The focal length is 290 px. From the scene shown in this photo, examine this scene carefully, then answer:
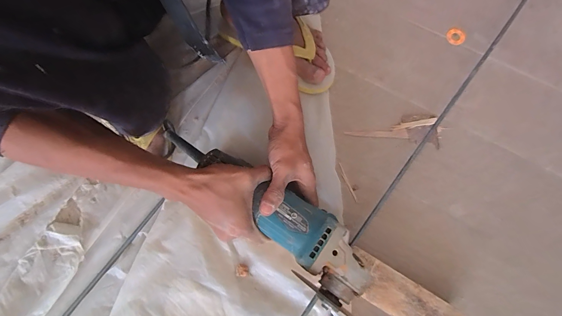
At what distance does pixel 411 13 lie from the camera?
1.746 ft

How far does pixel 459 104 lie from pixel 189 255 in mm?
502

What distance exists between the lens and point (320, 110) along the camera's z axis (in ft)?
1.560

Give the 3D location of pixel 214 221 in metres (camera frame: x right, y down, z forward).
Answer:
(-0.074, 0.071, 0.320)

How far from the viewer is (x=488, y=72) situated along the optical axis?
1.624ft

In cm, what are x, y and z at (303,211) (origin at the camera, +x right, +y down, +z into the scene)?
(2.6, 6.3, 33.4)

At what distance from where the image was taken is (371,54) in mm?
505

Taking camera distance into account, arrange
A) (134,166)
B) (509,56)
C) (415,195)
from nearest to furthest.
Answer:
(134,166) < (415,195) < (509,56)

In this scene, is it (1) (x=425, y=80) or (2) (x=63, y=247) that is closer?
(2) (x=63, y=247)

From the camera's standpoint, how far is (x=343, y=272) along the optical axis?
0.310 m

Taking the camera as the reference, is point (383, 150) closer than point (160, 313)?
No

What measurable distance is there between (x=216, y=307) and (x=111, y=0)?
0.377 meters

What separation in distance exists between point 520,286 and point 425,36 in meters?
0.432

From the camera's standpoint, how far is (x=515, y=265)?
16.93 inches

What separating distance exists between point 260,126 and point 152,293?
0.943 ft

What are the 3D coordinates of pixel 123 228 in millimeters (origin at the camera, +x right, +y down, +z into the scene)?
(-237, 106, 430)

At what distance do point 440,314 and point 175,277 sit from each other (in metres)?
0.365

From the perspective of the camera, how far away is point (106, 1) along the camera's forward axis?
23.5 centimetres

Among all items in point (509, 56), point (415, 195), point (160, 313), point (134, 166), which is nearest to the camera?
point (134, 166)

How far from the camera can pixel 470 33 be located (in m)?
0.525

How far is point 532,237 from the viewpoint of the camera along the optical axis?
439 mm

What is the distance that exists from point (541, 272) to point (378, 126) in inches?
12.68

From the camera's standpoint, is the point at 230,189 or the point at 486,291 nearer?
the point at 230,189
